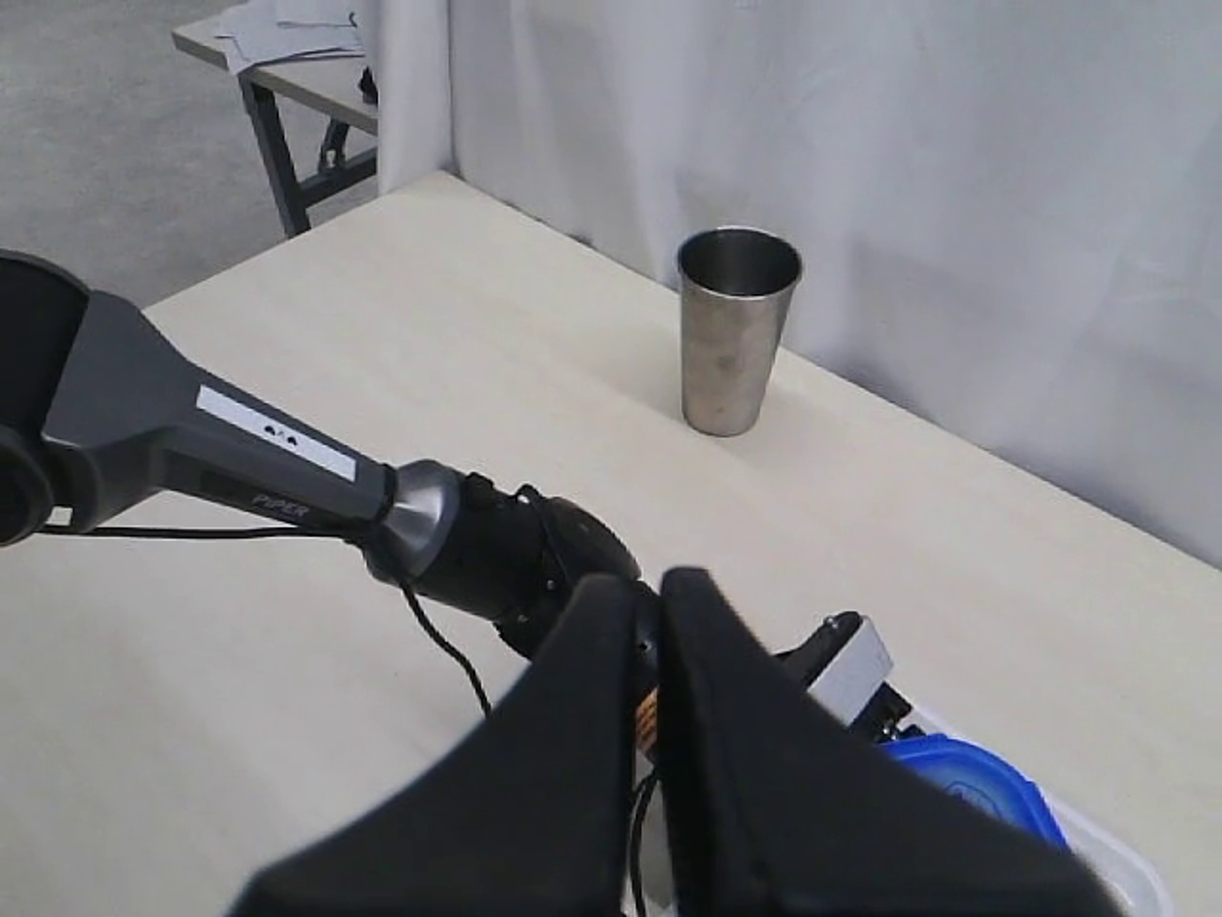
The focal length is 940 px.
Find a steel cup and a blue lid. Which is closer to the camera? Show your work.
Steel cup: pixel (736, 331), depth ≈ 65.5 cm
Blue lid: pixel (965, 780), depth ≈ 35.7 cm
Depths: 35.7 < 65.5
Answer: blue lid
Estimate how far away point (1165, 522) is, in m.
0.67
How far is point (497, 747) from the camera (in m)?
0.07
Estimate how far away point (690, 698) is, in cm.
8.7
